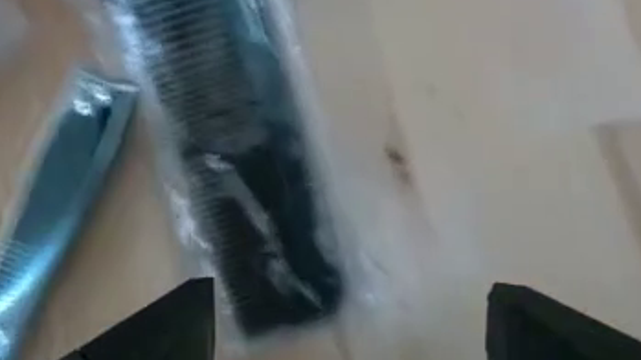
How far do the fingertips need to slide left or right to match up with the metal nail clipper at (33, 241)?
0.068 metres to the left

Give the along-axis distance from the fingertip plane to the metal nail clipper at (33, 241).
0.026 metres

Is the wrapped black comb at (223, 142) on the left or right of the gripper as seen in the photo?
left

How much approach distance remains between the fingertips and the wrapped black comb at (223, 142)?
0.040 metres

